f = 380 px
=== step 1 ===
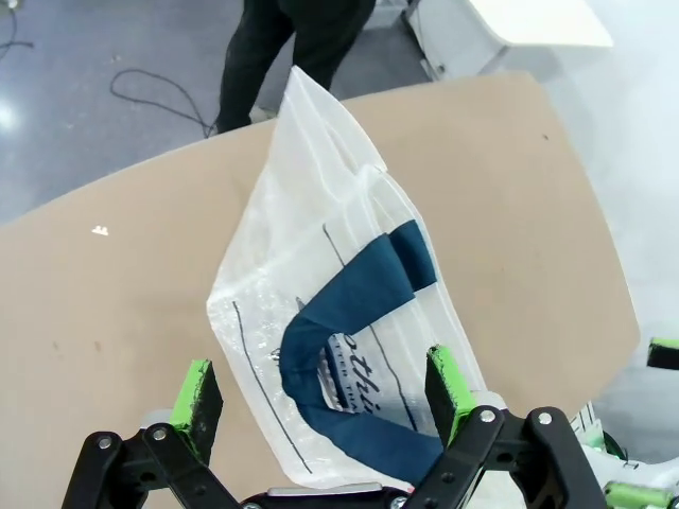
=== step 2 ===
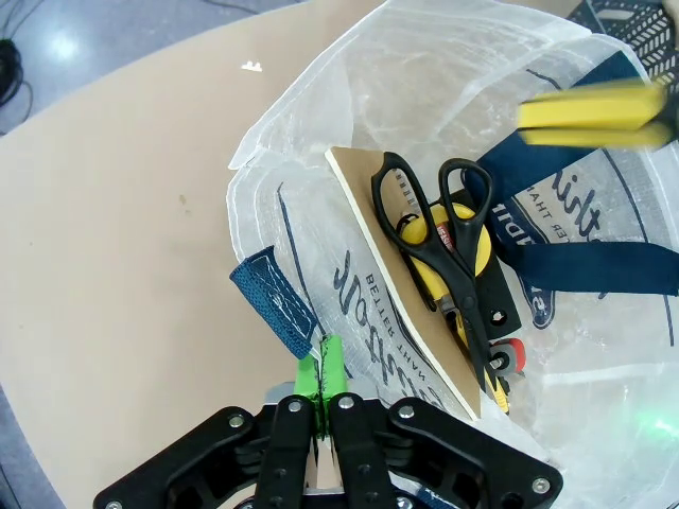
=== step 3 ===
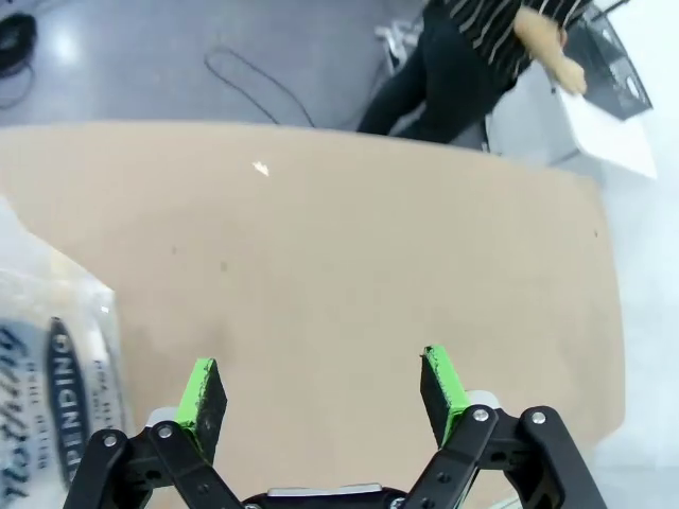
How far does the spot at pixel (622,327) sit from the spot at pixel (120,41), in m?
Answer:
2.061 m.
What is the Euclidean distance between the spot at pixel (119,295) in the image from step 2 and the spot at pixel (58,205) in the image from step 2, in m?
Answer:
0.122 m.
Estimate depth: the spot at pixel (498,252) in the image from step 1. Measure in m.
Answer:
0.513 m.
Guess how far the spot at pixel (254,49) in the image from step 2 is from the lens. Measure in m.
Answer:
0.349 m.
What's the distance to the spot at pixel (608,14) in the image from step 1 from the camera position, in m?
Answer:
0.840 m.
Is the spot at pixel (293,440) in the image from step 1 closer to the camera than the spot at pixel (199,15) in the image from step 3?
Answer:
Yes.
